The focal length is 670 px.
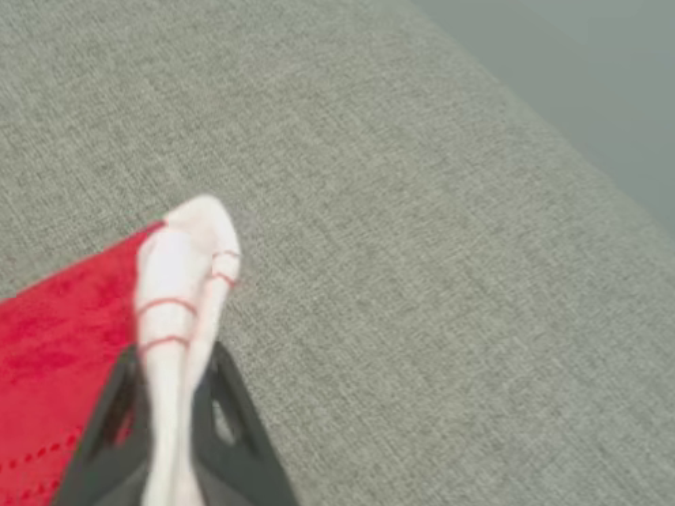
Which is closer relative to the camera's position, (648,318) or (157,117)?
(157,117)

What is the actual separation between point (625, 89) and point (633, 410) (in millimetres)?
377

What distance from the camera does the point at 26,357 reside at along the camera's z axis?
0.454 ft

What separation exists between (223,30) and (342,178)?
0.069m

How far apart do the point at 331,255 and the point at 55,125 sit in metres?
0.086

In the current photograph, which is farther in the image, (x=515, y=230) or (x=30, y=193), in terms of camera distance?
(x=515, y=230)

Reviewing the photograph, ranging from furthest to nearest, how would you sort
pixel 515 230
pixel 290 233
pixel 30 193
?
pixel 515 230 → pixel 290 233 → pixel 30 193

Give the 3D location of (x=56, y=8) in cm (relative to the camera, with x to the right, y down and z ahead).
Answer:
(-8.9, -8.0, 21.0)

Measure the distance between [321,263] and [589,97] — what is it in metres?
0.414

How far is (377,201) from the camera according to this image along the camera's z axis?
210 mm

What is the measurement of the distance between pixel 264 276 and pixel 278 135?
2.08 inches

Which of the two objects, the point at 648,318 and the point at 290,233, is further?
the point at 648,318

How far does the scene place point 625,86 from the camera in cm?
52.9

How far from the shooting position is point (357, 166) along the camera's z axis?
0.707ft

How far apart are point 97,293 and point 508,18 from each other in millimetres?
486

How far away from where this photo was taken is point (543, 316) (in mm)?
209

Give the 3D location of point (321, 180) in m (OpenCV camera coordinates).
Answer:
(-0.005, -0.021, 0.207)

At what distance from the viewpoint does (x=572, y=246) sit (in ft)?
0.766

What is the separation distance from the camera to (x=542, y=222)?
9.22 inches

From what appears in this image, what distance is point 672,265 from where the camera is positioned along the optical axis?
0.255 meters

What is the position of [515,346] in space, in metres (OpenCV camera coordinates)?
(0.046, 0.025, 0.197)

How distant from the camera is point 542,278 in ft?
0.714

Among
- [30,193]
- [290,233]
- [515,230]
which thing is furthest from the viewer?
[515,230]
